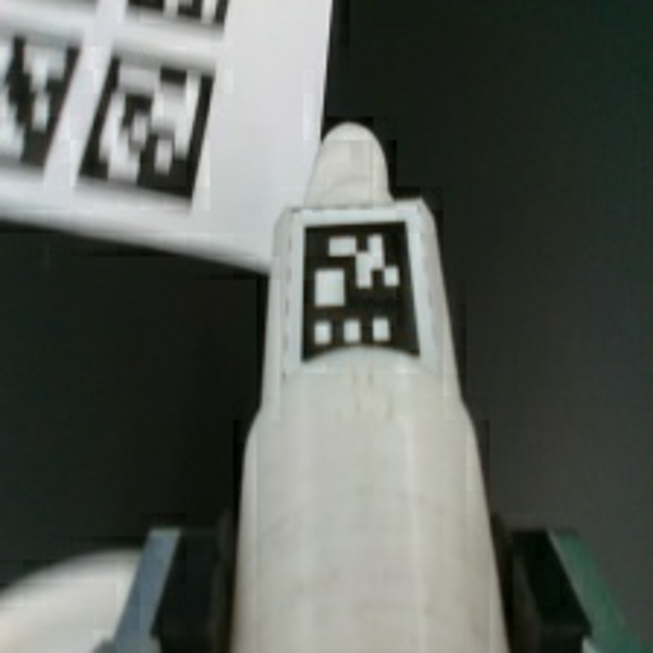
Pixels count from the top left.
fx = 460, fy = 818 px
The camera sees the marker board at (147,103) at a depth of 0.203 meters.
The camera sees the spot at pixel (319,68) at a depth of 0.217 meters.
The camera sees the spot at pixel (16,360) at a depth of 0.165 meters.
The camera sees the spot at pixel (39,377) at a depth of 0.163 meters.
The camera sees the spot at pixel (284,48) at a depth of 0.220 meters.
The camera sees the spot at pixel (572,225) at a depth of 0.201 meters.
